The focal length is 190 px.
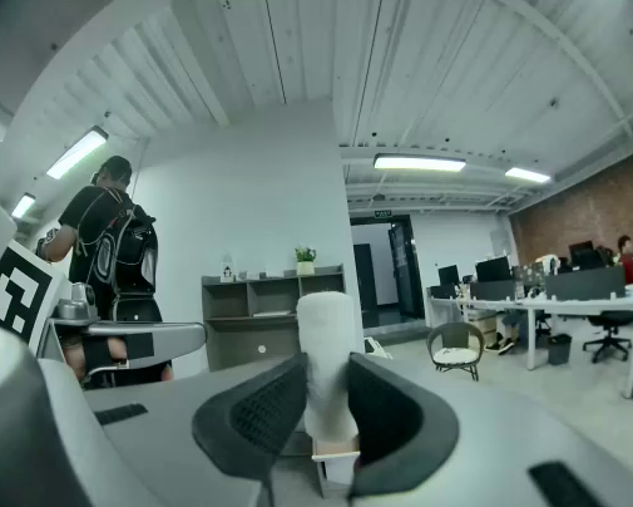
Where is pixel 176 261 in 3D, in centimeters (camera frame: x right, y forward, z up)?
(-104.0, 123.2, -4.9)

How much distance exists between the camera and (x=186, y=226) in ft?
4.210

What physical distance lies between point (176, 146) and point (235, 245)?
1.301m

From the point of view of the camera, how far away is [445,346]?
1531 mm

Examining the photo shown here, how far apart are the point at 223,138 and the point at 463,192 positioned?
12.640 feet

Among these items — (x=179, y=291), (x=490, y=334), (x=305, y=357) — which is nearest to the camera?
(x=305, y=357)

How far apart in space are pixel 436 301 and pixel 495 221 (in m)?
2.910

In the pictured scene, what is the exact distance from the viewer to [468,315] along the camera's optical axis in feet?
7.665

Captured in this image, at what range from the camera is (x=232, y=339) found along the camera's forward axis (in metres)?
1.116

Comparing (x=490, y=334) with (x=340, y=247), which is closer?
(x=340, y=247)

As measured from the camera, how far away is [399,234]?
4.053 m

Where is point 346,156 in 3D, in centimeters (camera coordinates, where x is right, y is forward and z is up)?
(35.3, 214.4, 117.8)

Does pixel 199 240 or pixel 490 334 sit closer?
pixel 199 240

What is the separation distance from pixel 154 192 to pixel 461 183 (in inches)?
172.51

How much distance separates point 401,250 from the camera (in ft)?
13.111

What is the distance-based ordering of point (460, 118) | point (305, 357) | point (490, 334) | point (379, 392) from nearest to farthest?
point (379, 392), point (305, 357), point (460, 118), point (490, 334)

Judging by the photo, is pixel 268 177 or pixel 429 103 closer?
pixel 268 177

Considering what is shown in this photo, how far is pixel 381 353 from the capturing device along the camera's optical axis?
1486 millimetres

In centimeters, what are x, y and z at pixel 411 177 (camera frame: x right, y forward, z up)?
(154.4, 279.3, 126.2)

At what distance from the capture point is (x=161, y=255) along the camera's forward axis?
1.249 m

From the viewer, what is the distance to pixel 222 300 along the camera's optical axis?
45.42 inches

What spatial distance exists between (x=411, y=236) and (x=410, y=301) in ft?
4.690

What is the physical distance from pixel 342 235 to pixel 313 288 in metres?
0.388
